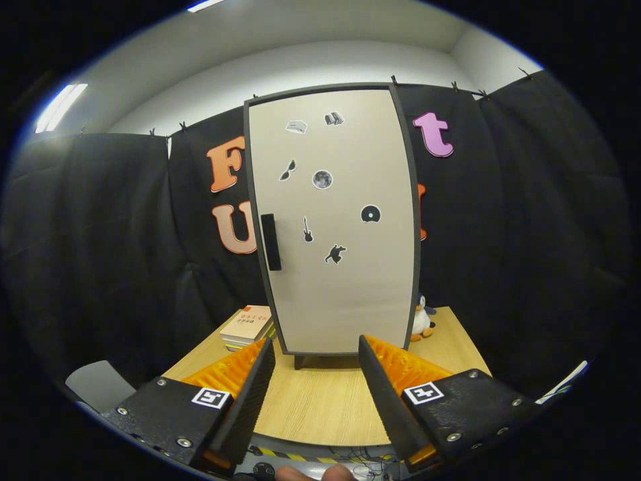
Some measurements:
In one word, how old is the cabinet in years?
Unknown

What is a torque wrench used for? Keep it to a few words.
Tightening bolts to a set torque

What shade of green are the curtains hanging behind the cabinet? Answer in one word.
Black

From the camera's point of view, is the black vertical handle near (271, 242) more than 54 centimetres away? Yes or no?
no

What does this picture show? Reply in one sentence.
A gripper with two jaws points at a pale cabinet with stickers on its door, standing on a wooden table in front of dark curtains with colourful letters.

